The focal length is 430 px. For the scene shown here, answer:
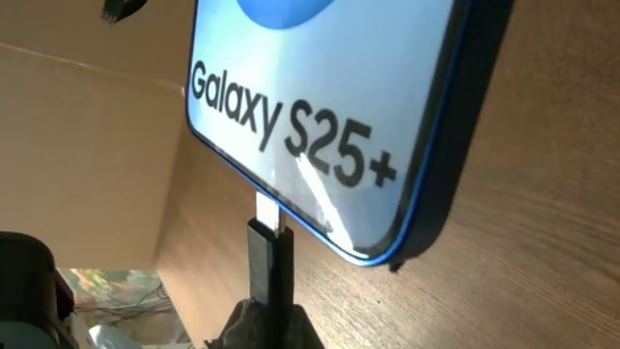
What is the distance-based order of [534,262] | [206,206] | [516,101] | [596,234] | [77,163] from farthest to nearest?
[77,163]
[206,206]
[516,101]
[534,262]
[596,234]

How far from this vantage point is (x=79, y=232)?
0.821 m

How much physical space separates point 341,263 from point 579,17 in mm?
278

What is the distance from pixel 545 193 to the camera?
28.6 centimetres

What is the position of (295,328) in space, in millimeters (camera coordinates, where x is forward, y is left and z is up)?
(78, 3, -28)

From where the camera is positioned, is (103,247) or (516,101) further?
(103,247)

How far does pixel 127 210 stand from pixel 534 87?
0.777 m

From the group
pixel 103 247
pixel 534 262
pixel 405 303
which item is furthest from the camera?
pixel 103 247

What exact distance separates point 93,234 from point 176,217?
0.592 feet

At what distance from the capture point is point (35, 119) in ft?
2.327

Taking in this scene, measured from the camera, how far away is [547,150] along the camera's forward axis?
28.7 cm

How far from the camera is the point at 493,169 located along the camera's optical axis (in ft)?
1.035

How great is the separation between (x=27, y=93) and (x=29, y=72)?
0.120 ft

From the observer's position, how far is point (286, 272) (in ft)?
0.282

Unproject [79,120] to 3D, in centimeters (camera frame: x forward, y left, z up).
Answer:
(74.7, 41.9, 9.7)

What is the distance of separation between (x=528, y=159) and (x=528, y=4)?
111 mm

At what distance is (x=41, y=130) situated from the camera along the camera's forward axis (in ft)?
2.367

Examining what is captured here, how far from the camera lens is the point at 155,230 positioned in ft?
2.952

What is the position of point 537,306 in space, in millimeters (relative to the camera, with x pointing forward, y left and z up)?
(281, -142, -83)

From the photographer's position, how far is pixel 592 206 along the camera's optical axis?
26.3 cm

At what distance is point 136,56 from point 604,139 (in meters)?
0.721

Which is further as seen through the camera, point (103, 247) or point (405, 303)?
point (103, 247)

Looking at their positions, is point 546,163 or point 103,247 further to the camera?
point 103,247
